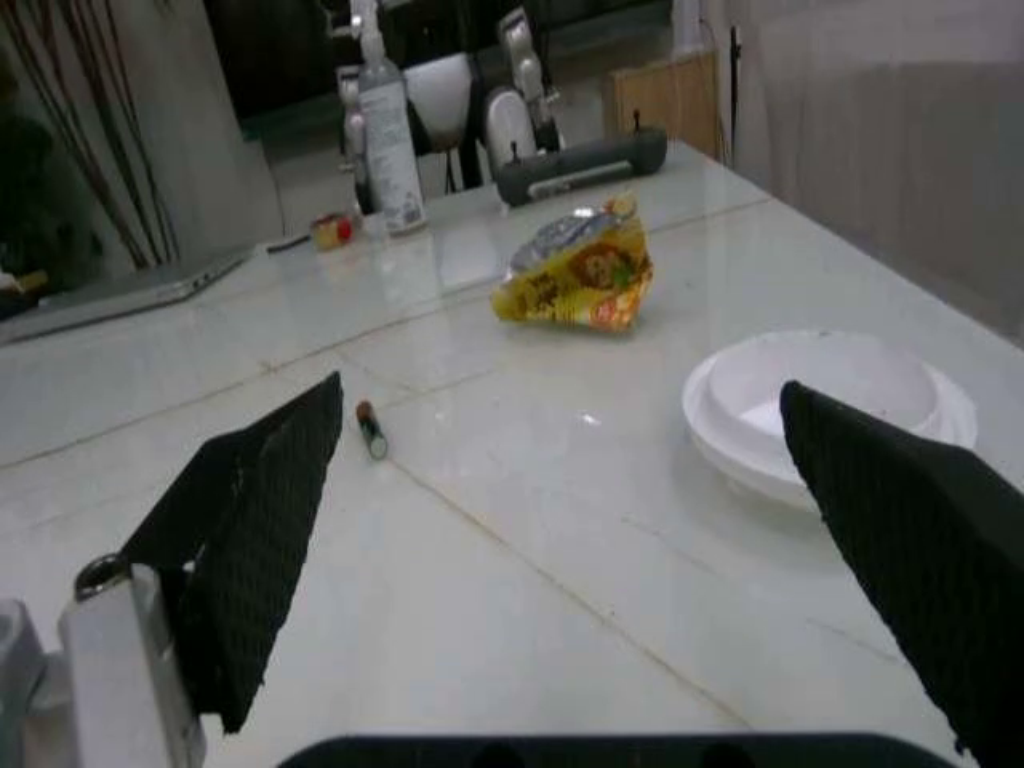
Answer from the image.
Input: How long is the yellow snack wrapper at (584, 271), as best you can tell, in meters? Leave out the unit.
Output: 0.087
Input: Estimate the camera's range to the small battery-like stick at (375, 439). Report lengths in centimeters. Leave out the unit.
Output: 26.8
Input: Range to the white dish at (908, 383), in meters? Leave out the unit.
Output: 0.199
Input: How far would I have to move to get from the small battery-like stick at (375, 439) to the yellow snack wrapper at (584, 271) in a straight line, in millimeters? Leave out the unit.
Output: 160
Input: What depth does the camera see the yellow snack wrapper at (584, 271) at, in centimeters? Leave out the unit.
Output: 34.0
